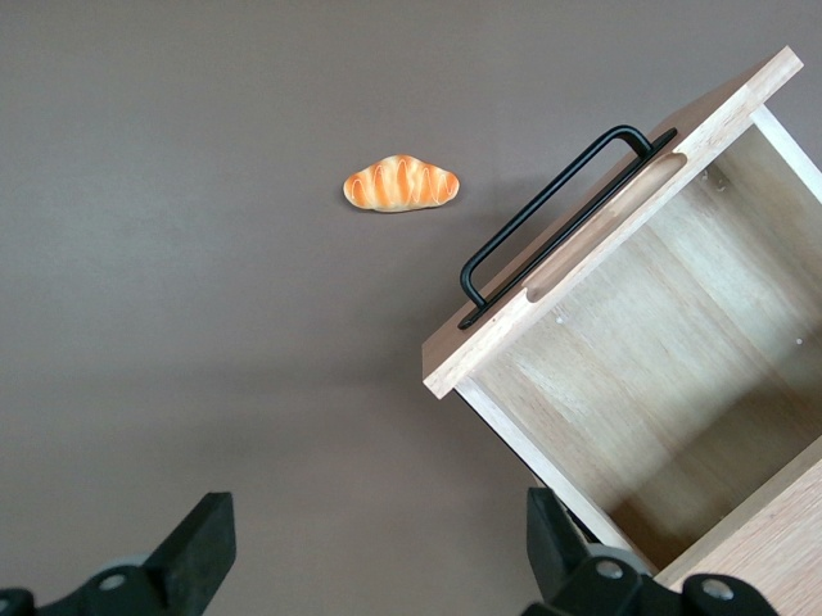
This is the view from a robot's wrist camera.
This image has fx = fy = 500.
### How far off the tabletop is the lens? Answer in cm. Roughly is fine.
62 centimeters

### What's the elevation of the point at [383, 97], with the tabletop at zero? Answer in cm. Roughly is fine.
0 centimeters

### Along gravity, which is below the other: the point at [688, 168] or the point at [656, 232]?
The point at [656, 232]

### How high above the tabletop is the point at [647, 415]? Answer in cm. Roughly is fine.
21 centimeters

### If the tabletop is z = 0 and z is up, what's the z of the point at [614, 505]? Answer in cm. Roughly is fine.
21 centimeters

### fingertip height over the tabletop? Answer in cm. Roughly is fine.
46 centimeters

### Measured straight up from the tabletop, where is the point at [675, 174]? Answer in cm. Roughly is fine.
31 centimeters

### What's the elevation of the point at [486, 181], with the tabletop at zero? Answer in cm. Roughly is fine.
0 centimeters

